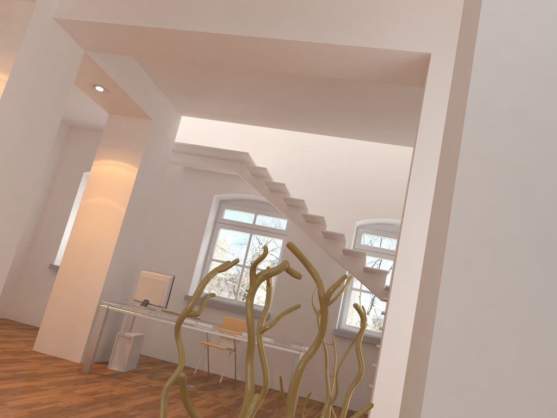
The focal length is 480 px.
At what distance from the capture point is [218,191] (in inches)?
305

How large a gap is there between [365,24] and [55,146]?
649 cm

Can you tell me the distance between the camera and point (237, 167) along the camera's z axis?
7.06 metres

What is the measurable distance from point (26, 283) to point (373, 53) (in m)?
6.93

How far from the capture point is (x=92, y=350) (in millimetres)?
5007

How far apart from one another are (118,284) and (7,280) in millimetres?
2996

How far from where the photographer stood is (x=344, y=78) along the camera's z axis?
403 centimetres

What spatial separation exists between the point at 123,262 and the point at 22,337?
1775 mm

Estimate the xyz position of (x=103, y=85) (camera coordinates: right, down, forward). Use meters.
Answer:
(-1.93, -1.36, 5.32)

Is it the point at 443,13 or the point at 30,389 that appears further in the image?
the point at 30,389

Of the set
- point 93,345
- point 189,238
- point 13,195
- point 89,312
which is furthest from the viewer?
point 189,238

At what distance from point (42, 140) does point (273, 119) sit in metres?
2.86

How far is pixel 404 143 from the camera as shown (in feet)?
19.8

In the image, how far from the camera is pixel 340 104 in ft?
17.7

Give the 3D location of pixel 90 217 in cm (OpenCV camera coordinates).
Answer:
(-229, 10, 587)

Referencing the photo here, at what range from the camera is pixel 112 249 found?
570 cm

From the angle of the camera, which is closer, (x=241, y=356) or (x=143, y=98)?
(x=143, y=98)

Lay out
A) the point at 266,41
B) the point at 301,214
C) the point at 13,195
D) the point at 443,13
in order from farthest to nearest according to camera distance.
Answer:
the point at 301,214
the point at 13,195
the point at 266,41
the point at 443,13

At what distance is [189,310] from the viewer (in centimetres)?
82

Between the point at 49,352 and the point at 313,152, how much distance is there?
4.57 metres

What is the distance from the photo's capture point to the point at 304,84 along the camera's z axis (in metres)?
5.12

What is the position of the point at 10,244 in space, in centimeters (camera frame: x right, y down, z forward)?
(-228, 30, 411)

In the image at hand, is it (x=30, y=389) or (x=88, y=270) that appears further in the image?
(x=88, y=270)
